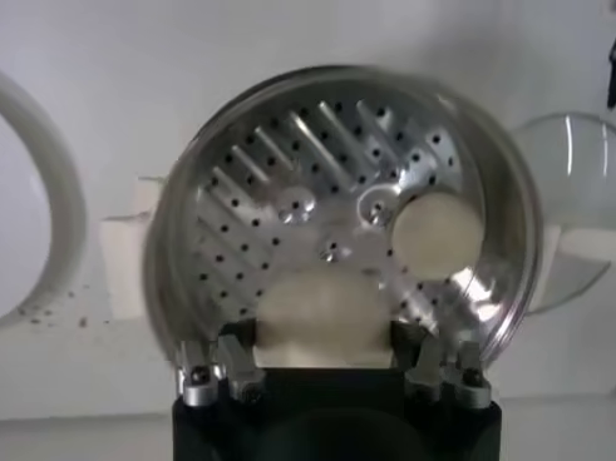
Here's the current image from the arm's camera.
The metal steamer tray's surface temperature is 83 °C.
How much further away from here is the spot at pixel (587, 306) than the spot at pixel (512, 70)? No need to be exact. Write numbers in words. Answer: One hundred forty-seven millimetres.
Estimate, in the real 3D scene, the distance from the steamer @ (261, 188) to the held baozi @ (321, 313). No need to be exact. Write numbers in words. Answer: One hundred forty-nine millimetres.
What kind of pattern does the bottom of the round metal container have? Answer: It has many small dark holes with raised diagonal ridges between them.
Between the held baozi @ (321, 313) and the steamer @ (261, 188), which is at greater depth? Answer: The steamer.
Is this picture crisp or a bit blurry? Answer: A bit blurry
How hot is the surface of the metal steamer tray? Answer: 83 °C
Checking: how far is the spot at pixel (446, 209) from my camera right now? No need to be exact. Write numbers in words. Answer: Three hundred forty-one millimetres.
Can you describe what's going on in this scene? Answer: A black gripper with metal fittings is holding a pale, rounded item over a shiny round metal steamer tray, where another pale round item already sits. The tray rests on a white surface, with part of a white round object on the left and a clear, glass-like round object on the right.
